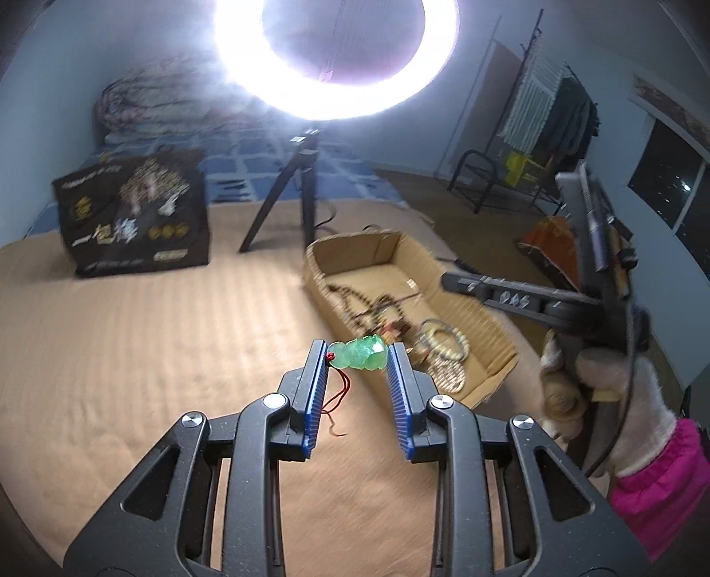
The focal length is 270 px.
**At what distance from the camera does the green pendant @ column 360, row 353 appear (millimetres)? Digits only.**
119

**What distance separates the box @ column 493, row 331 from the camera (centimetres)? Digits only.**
32.0

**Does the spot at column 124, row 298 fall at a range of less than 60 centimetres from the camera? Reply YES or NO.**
YES

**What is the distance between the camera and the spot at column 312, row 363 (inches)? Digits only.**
3.9

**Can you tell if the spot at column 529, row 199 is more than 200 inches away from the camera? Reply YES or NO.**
NO

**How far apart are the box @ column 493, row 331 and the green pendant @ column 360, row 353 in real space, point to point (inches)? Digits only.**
10.6

